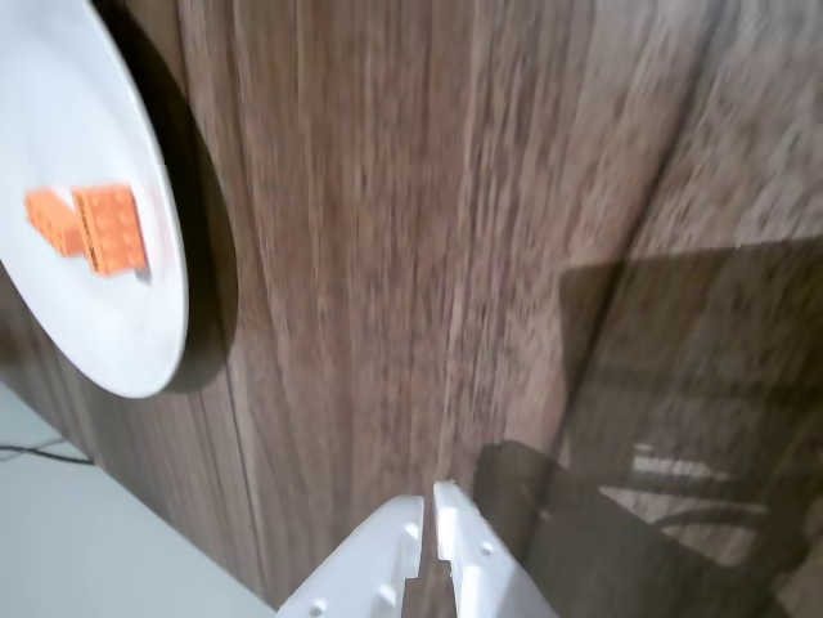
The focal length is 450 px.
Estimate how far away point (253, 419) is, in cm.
21.7
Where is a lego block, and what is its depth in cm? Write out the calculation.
Pixel: (112, 238)
Edge pixels: (101, 187), (119, 270)
Size in pixels = sqrt((119 - 101)**2 + (270 - 187)**2) = 85 px
True size ~ 3.2 cm
Distance from the camera = focal length * true size / size in pixels = 450 * 3.2 / 85 = 16.9 cm
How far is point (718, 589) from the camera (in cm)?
11.5
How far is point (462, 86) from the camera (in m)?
0.106
